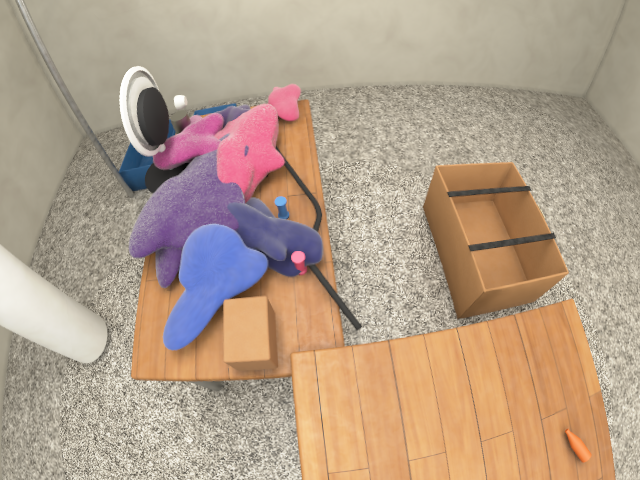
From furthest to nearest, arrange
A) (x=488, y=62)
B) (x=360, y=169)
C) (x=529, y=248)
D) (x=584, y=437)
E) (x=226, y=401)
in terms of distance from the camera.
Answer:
(x=488, y=62), (x=360, y=169), (x=529, y=248), (x=226, y=401), (x=584, y=437)

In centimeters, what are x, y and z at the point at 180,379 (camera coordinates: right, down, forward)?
(-47.5, 47.5, 97.3)

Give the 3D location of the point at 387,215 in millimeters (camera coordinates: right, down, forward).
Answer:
(465, -169, 2215)

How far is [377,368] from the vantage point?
3.128ft

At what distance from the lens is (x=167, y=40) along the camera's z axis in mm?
2372

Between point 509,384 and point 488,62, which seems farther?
point 488,62

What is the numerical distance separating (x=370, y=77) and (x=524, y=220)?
209.5 cm

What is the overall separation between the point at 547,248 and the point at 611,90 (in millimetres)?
3155

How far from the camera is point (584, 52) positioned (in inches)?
101.15

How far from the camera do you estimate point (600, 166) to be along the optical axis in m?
2.45

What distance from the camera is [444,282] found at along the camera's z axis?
6.320 ft

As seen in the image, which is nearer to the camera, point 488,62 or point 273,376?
point 273,376

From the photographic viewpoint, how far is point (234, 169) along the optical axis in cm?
127.1

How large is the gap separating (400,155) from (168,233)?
6.442ft

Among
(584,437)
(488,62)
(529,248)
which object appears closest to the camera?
(584,437)

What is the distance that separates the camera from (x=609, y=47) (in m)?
2.40

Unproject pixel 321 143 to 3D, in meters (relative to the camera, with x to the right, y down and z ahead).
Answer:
(0.012, -0.803, 2.637)

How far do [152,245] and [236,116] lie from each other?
2.576 ft

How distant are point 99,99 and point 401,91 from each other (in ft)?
10.51

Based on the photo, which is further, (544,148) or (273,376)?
(544,148)

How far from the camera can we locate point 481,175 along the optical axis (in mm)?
1979

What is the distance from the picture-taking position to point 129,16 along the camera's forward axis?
2.07 m

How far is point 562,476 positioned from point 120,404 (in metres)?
2.24
